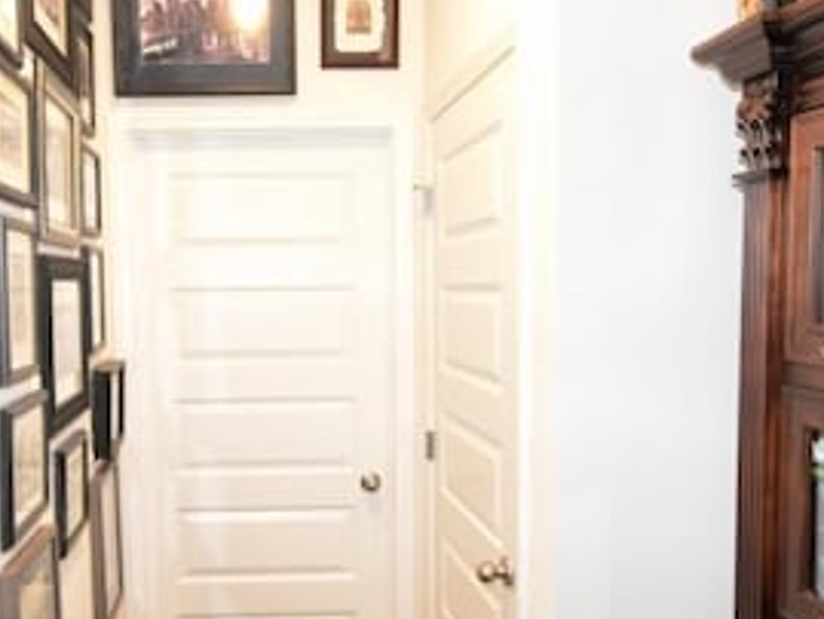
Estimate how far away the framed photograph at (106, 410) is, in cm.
235.4
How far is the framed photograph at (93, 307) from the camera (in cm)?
235.9
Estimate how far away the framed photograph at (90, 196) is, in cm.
235.0
